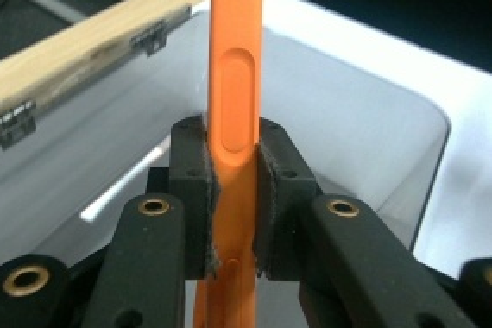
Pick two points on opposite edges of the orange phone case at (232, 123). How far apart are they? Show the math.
Physical size: about 1.2 cm
Opposite edges: (209, 123), (257, 124)
Size in pixels = sqrt((257 - 209)^2 + (124 - 123)^2) = 48 px
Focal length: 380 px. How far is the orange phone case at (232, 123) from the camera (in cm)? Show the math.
Depth = focal length * physical size / size in pixels = 380 * 1.2 / 48 = 9.5 cm
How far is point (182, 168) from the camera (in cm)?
8.1
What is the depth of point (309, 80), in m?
0.26
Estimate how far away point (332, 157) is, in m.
0.31
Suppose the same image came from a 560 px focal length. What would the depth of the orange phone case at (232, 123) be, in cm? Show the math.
Depth = focal length * physical size / size in pixels = 560 * 1.2 / 48 = 14.0 cm
